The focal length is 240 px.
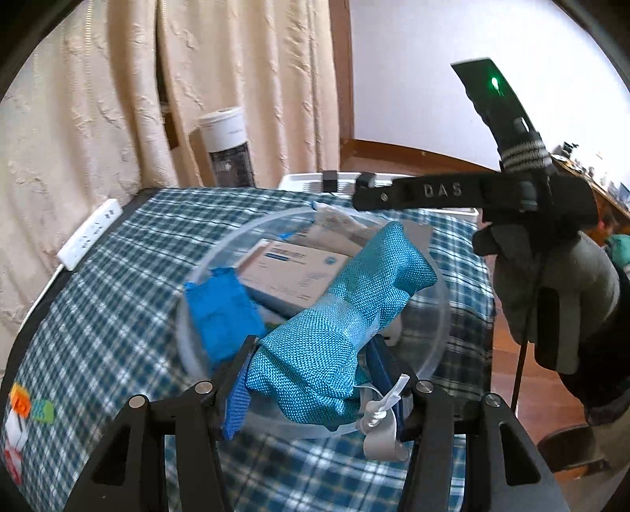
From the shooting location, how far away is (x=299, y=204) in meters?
0.325

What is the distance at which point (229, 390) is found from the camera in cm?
7.7

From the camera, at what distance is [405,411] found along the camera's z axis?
0.068 m

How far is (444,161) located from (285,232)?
2.523m

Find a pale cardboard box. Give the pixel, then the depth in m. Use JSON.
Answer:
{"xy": [291, 275], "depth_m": 0.193}

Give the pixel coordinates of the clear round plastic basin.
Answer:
(437, 346)

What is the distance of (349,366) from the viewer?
3.67 inches

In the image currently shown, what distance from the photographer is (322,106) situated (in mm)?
990

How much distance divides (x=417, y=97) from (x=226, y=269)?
2.466 m

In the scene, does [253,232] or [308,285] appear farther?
[253,232]

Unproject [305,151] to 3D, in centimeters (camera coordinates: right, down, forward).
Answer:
(-5.1, -56.9, 100.0)

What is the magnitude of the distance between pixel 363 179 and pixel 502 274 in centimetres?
48.2

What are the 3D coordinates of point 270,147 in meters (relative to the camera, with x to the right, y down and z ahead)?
(-0.176, -0.486, 0.814)

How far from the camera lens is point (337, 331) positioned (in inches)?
3.85

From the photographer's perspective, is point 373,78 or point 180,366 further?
point 373,78

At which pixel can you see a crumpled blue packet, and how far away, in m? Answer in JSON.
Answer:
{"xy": [225, 311], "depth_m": 0.164}

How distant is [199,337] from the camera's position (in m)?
0.168

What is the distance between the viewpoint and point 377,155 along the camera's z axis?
229.4 centimetres

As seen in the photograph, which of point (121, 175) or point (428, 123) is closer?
point (121, 175)

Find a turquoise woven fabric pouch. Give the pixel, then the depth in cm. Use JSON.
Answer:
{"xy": [342, 315], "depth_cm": 10.1}

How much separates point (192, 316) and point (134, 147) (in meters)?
0.500

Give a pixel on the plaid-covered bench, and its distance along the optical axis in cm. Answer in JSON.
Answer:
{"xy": [117, 275], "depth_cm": 26.3}
